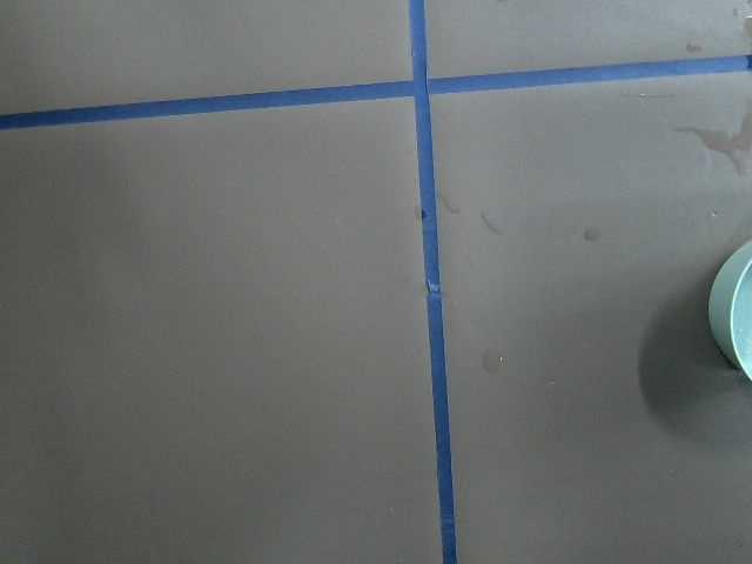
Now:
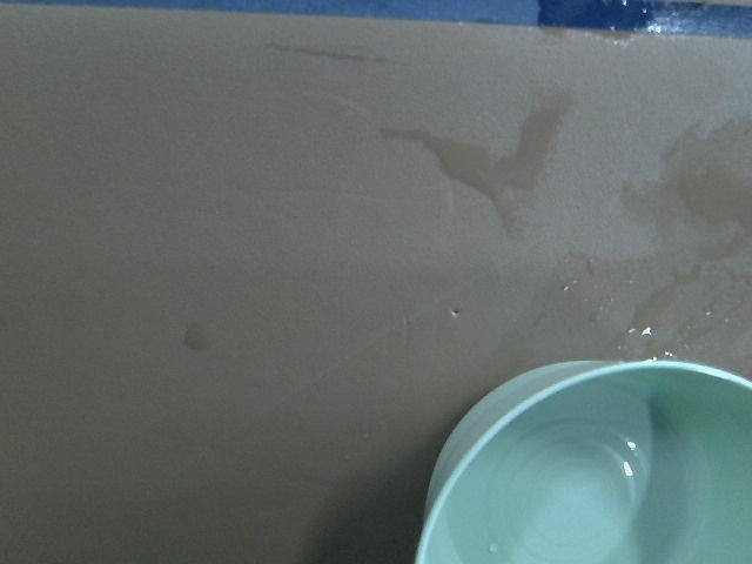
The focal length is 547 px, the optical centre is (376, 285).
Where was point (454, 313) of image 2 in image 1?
[713, 213]
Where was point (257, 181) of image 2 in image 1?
[616, 158]
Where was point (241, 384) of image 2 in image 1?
[611, 256]
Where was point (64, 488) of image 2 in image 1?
[530, 311]
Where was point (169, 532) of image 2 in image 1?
[579, 330]
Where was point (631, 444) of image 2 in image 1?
out of view
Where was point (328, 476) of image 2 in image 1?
[655, 299]
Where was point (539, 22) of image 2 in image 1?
[748, 69]
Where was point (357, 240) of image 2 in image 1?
[664, 182]
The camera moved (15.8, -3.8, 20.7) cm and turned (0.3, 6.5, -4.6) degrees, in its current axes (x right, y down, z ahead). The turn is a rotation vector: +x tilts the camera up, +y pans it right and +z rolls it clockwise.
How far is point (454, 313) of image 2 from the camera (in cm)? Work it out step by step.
In image 1: (713, 213)
Lens distortion: small
Without the rotation = (713, 213) rotated by (-0.3, -6.5, 4.6) degrees = (637, 243)
Shift in x = 637 - 454 = 183 px
Pixels from centre = 637 - 376 = 261 px
Depth = (focal length · move right - pixels from centre · move ahead) / shift = (547 · 15.8 - 261 · 20.7) / 183 = (8642.6 - 5402.7) / 183 = 3239.9 / 183 = 17.7 cm
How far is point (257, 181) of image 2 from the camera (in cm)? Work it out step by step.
In image 1: (616, 158)
Lens distortion: small
Without the rotation = (616, 158) rotated by (-0.3, -6.5, 4.6) degrees = (554, 183)
Shift in x = 554 - 257 = 297 px
Pixels from centre = 554 - 376 = 178 px
Depth = (focal length · move right - pixels from centre · move ahead) / shift = (547 · 15.8 - 178 · 20.7) / 297 = (8642.6 - 3684.6) / 297 = 4958 / 297 = 16.7 cm
